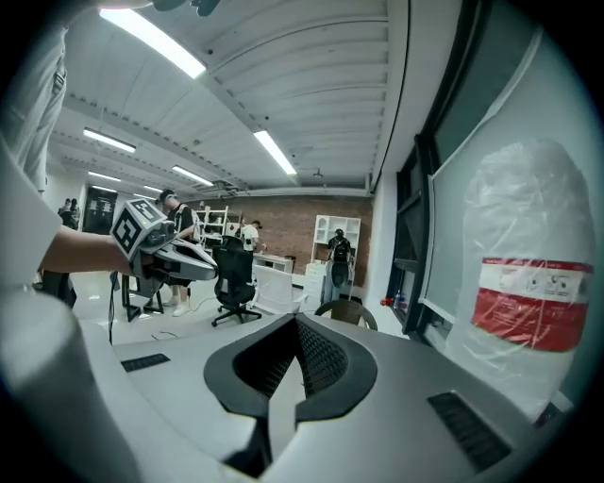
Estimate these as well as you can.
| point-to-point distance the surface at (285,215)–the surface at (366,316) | 10.6 ft |
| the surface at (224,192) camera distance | 13.8 ft |
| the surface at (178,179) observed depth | 11.7 ft |
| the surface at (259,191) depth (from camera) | 12.3 ft |
